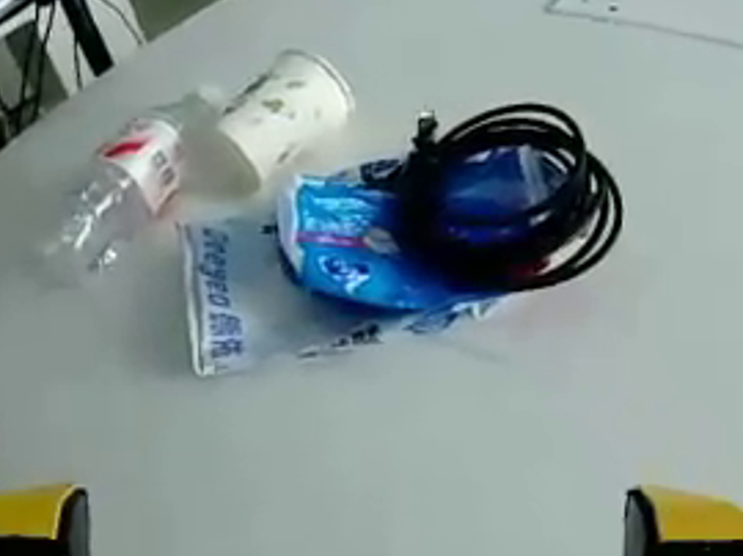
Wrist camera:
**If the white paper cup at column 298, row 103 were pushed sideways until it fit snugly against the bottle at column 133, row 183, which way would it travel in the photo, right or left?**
Left.

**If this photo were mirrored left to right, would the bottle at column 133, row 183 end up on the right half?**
Yes.

